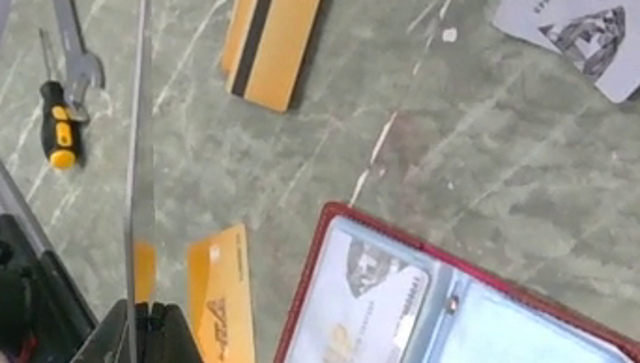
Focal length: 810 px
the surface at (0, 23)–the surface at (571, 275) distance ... 655 millimeters
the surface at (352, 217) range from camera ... 357 millimeters
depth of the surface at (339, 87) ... 379 millimeters
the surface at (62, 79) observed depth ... 613 millimeters
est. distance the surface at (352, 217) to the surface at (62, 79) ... 346 millimeters
